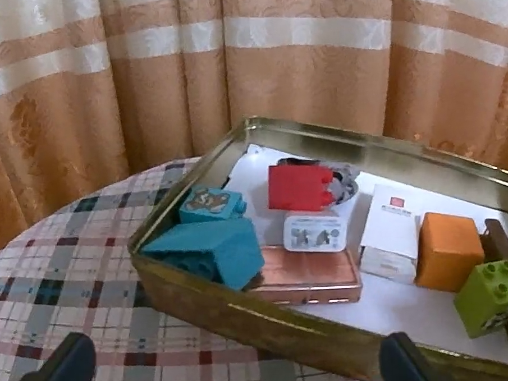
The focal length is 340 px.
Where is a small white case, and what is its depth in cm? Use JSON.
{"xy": [314, 234], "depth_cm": 20.7}
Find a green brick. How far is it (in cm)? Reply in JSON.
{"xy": [490, 298], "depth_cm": 15.9}
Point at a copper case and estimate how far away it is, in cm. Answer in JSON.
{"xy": [308, 278], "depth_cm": 21.0}
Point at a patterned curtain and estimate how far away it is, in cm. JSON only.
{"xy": [190, 23], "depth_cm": 31.4}
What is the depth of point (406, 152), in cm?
27.7
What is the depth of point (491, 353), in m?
0.168
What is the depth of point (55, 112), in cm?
42.3
